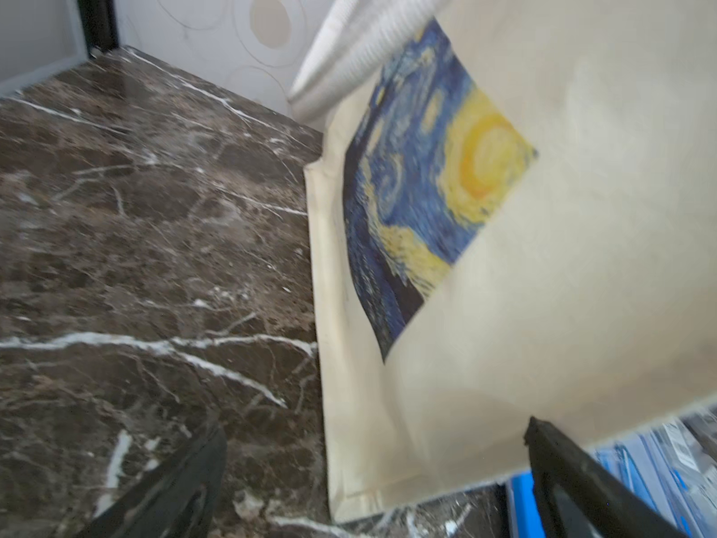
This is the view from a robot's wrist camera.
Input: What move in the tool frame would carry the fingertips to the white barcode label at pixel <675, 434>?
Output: Right: 325mm, down: 208mm and forward: 151mm.
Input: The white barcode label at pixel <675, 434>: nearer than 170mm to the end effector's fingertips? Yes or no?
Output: No.
